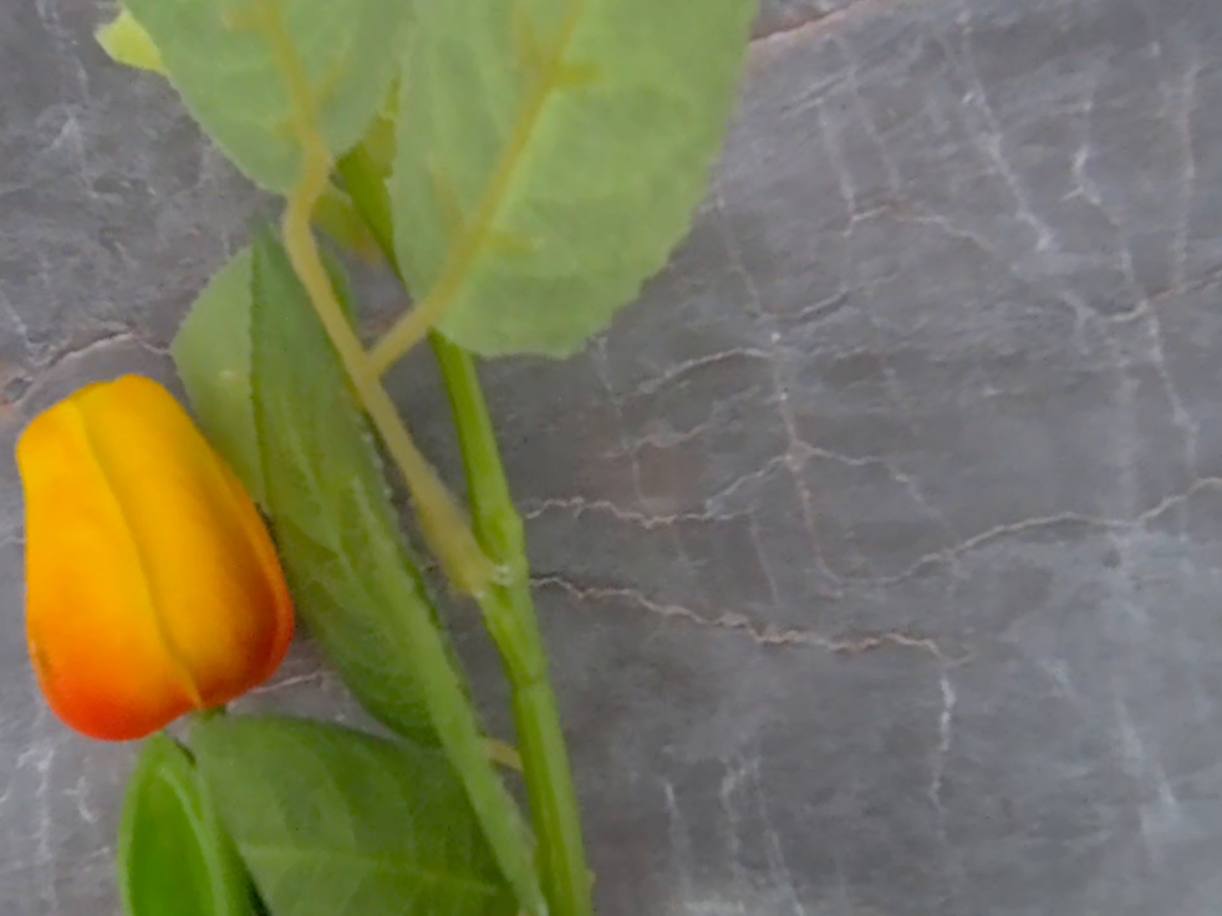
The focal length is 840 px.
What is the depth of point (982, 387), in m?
0.110
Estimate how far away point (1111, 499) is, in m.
0.107
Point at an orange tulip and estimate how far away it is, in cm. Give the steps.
Position in the image: (141, 560)
Edges: (66, 399), (196, 711)
Size in pixels = sqrt((196 - 66)^2 + (711 - 399)^2) = 338 px
Real size ≈ 4.2 cm
Depth = focal length * real size / size in pixels = 840 * 4.2 / 338 = 10.4 cm
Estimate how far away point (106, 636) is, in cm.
10.3
